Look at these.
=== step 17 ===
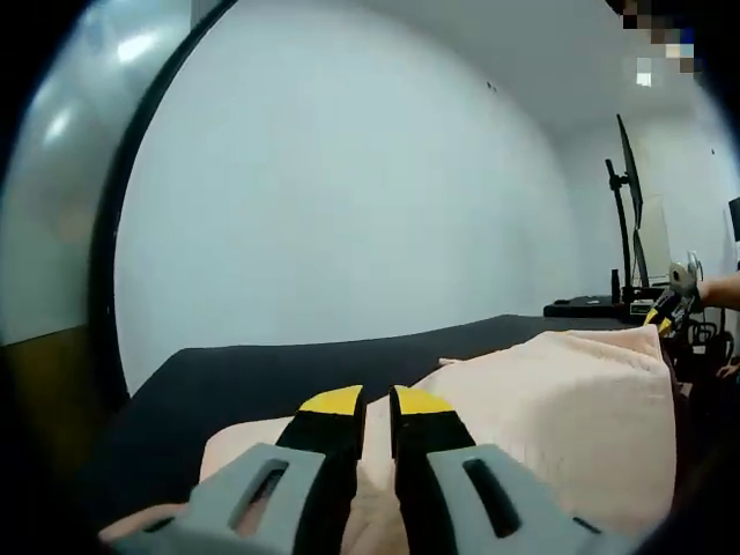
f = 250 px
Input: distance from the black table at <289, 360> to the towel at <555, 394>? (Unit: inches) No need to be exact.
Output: 16
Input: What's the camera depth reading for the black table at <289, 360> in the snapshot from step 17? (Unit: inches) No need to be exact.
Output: 16
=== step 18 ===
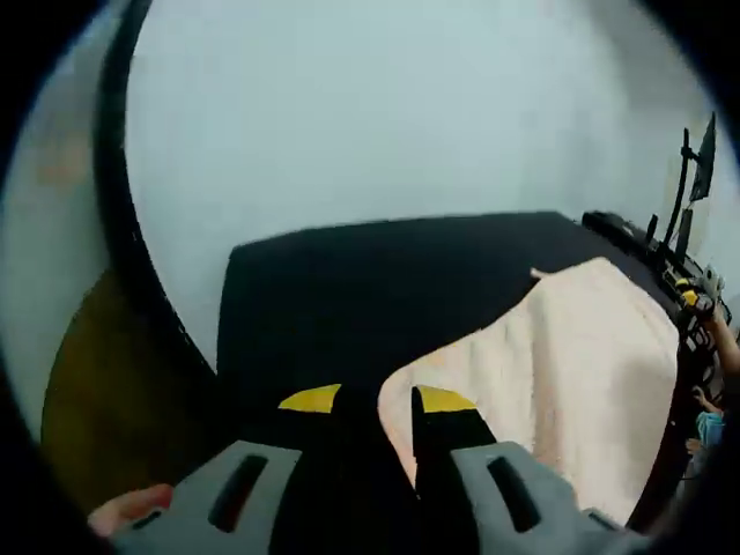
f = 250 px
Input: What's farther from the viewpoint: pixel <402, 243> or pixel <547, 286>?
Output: pixel <402, 243>
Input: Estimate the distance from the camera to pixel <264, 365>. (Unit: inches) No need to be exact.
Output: 8
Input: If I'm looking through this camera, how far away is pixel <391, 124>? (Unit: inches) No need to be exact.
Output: 16
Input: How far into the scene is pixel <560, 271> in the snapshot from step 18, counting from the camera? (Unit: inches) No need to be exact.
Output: 15
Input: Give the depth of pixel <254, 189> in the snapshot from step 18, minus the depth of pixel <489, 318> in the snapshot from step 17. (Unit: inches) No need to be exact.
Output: -21
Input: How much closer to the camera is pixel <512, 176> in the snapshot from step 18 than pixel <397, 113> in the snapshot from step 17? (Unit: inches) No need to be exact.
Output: 5
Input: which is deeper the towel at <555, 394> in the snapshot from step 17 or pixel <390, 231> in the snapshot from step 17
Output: pixel <390, 231> in the snapshot from step 17
